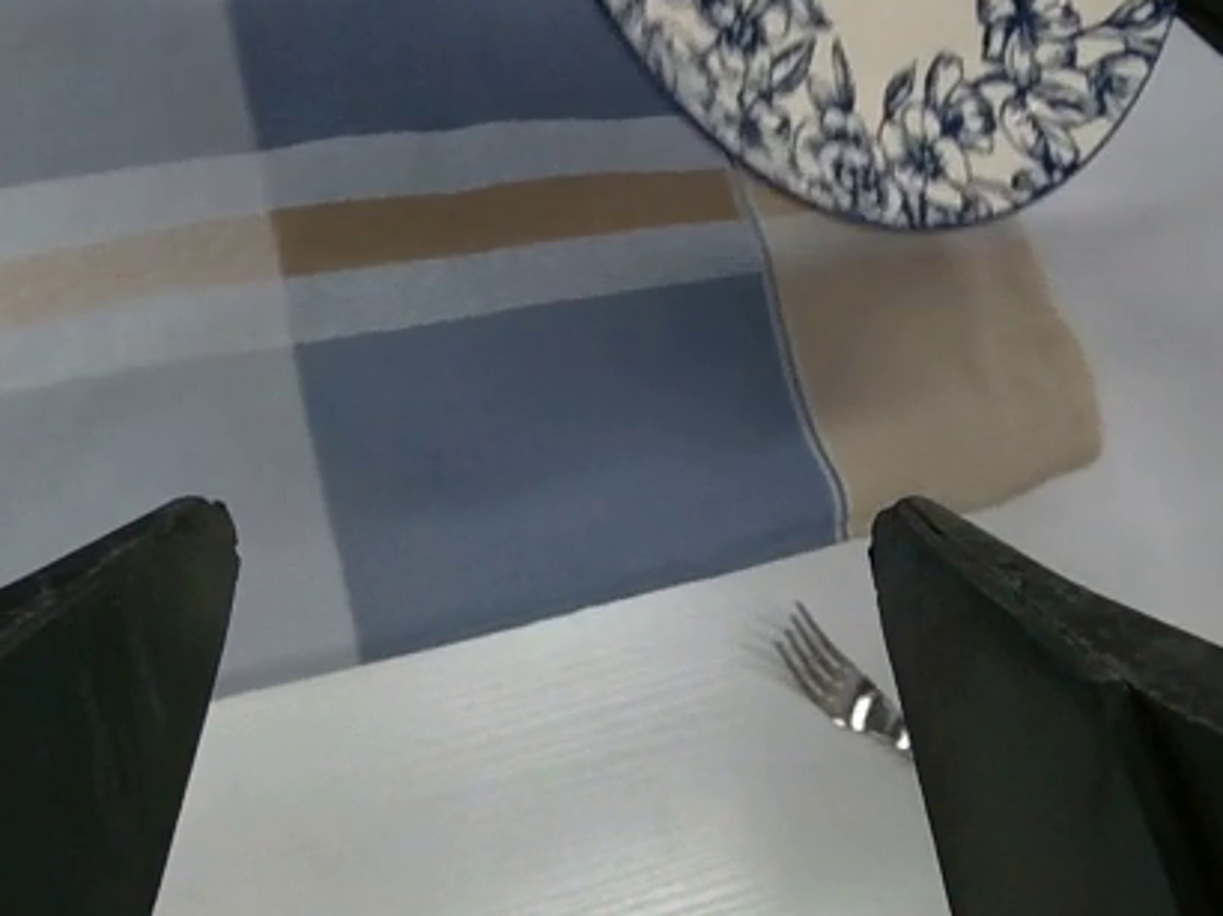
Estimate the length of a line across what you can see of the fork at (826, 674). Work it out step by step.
Physical size ≈ 6.5 cm
Edge pixels: (786, 631), (893, 747)
Size in pixels = √((893 - 786)² + (747 - 631)²) = 158 px
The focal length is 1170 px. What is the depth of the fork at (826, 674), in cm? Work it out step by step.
Distance from the camera = focal length · physical size / size in pixels = 1170 · 6.5 / 158 = 48.1 cm
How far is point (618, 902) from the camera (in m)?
0.43
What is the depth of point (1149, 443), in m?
0.57
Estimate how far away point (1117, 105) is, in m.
0.32
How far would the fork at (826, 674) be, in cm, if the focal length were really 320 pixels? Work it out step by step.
Distance from the camera = focal length · physical size / size in pixels = 320 · 6.5 / 158 = 13.2 cm
